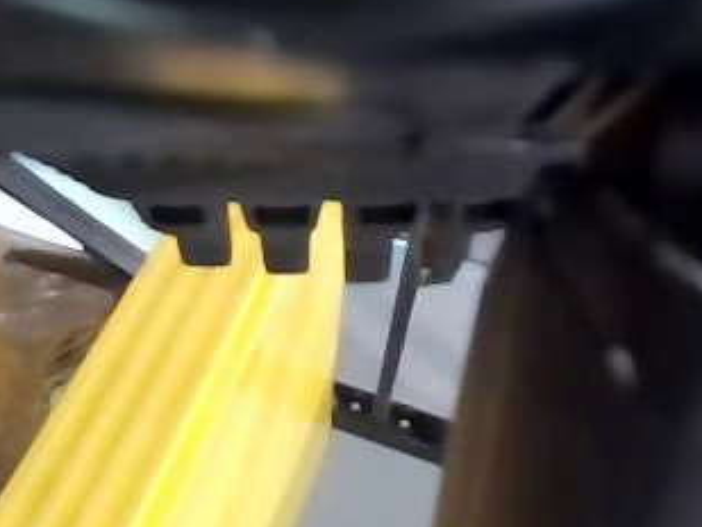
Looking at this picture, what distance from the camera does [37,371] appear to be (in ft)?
1.35

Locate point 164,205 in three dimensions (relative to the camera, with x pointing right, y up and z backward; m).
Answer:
(-0.023, 0.007, -0.082)

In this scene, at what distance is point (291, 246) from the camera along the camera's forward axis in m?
0.12

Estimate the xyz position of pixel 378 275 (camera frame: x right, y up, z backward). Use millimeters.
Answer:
(4, -3, -113)

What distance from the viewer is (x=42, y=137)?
0.06 m

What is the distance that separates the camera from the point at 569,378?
0.05 meters

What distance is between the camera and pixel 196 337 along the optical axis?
22.9cm

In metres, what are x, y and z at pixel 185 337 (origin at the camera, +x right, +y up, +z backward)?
(-0.057, -0.026, -0.228)

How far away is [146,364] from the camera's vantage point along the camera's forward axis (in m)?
0.22

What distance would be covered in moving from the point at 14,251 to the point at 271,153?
0.51 m

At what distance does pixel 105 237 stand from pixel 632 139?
0.58m

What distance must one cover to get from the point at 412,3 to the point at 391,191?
0.090 ft

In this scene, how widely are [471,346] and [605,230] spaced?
20 mm

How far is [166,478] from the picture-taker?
208 mm

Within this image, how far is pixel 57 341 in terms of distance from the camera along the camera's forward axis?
42.2 cm

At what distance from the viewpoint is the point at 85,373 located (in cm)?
22.0
